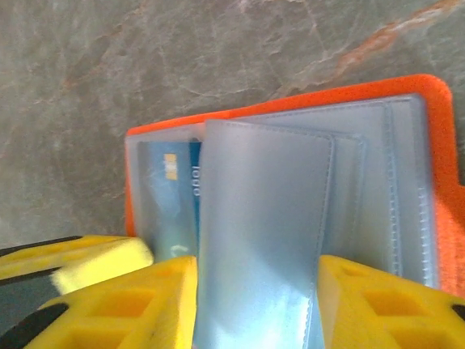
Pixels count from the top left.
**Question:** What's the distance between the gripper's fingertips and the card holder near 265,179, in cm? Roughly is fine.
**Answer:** Something like 3cm.

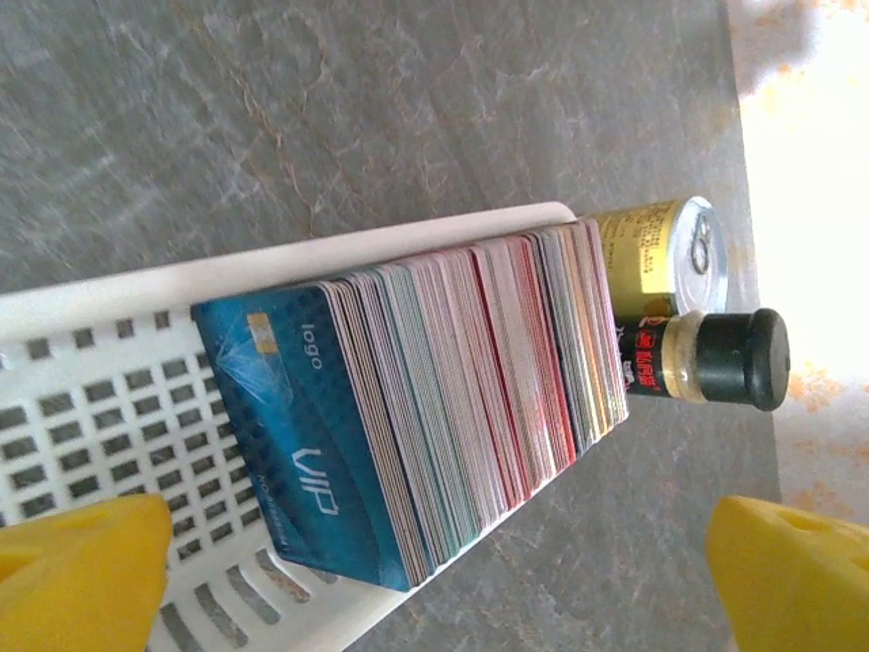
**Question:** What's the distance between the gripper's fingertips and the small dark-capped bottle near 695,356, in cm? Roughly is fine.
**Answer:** Something like 16cm.

